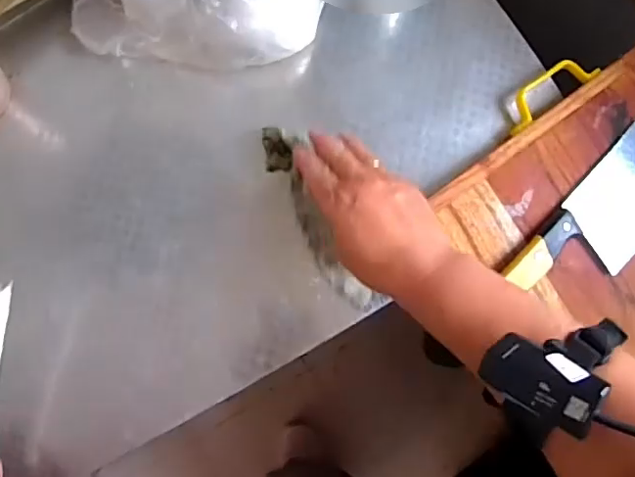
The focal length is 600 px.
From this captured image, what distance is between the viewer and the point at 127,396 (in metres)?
0.491

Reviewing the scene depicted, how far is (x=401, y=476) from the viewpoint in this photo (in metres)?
1.182

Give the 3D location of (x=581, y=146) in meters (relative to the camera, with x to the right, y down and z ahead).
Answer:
(0.246, -0.085, 0.518)

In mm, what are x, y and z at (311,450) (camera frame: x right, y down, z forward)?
(-9, 449, 1227)

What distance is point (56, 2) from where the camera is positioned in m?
0.539

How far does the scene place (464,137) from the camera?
21.40 inches

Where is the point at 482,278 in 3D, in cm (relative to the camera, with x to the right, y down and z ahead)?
(10.5, 2.5, 37.2)

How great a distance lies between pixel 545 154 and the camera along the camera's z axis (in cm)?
51.5

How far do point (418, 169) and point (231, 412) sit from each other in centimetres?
77.4

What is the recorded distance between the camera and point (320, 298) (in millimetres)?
510

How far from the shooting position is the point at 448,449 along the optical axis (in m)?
1.198

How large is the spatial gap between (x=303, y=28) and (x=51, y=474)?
0.465 meters

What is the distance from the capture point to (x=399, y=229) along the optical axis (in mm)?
403

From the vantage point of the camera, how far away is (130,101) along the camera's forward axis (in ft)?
1.758
